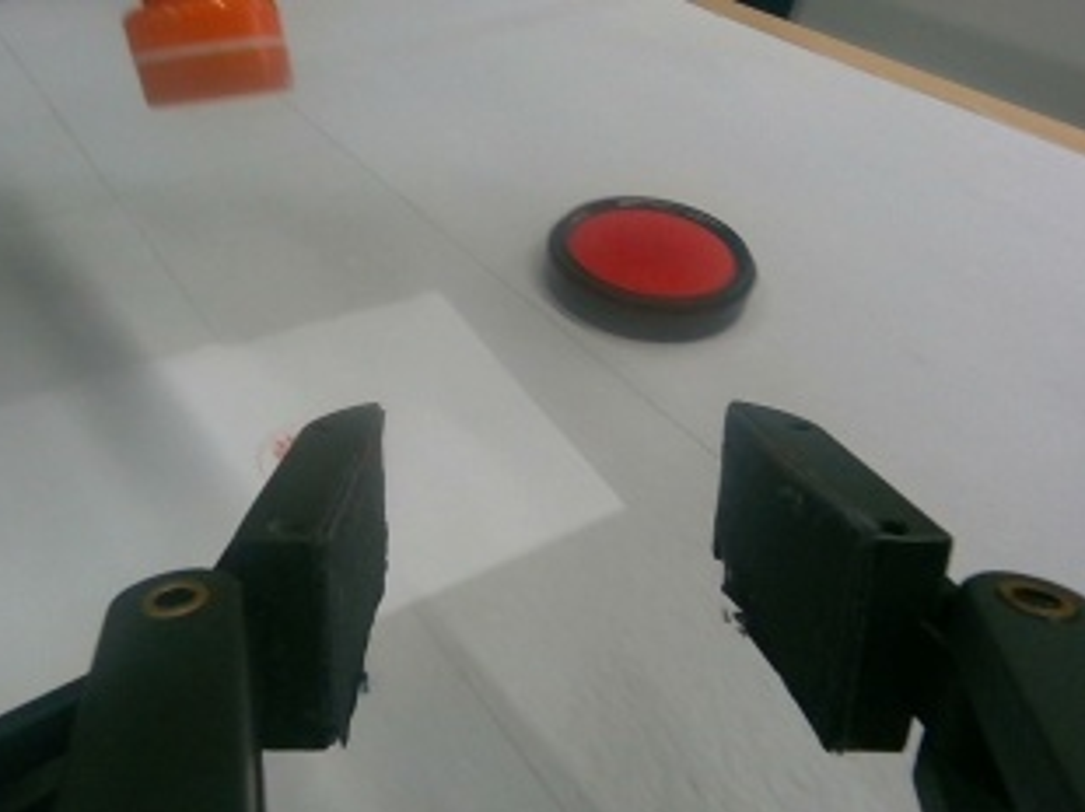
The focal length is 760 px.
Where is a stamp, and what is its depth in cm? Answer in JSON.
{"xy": [211, 54], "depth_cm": 12.5}
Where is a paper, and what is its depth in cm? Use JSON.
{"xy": [180, 491], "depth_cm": 18.5}
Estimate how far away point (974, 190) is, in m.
0.323
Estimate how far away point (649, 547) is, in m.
0.181
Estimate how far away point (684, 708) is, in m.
0.153
